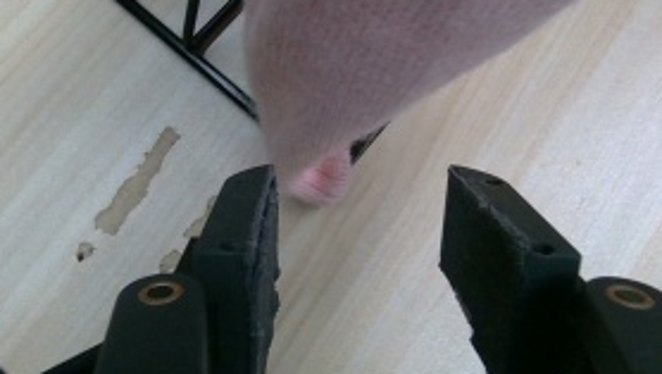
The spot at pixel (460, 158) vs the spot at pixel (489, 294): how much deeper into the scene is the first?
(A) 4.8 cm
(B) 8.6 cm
B
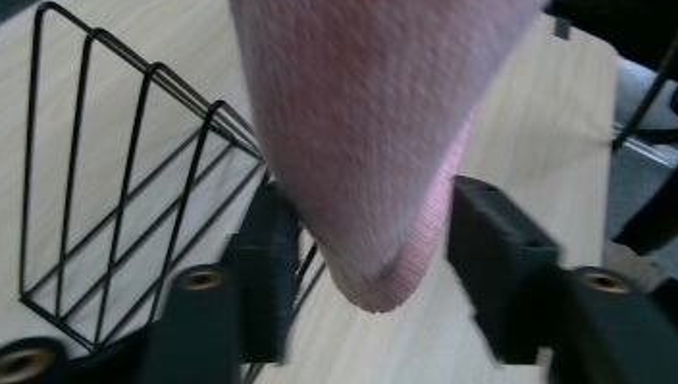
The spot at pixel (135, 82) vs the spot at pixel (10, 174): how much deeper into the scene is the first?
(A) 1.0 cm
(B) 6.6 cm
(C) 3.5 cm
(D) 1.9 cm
B
